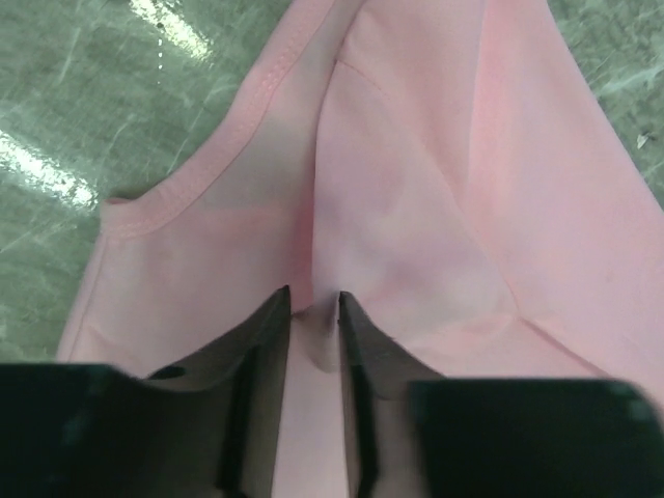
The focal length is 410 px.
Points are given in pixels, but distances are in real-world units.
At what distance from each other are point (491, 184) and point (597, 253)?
0.377 feet

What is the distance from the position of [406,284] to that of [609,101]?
6.70 inches

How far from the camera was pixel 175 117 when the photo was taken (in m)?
0.16

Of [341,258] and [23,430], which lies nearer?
[23,430]

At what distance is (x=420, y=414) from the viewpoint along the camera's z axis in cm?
3.7

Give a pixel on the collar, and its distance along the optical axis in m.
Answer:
(238, 127), 0.172 m

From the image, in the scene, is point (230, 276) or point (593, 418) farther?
point (230, 276)

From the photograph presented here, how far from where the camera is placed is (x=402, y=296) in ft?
0.70

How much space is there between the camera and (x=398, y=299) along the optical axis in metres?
0.21

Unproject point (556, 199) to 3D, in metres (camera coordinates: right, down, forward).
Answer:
(0.138, -0.032, 0.246)

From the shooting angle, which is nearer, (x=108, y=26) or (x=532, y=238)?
(x=108, y=26)

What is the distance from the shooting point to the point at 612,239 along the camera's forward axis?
278 mm

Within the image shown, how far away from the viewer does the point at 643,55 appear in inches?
9.39

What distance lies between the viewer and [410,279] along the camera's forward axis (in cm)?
21.1

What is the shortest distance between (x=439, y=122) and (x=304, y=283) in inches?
4.06

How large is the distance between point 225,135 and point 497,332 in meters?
0.20

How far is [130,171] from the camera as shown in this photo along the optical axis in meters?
0.16

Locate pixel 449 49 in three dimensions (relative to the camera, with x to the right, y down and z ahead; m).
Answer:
(0.054, -0.092, 0.182)
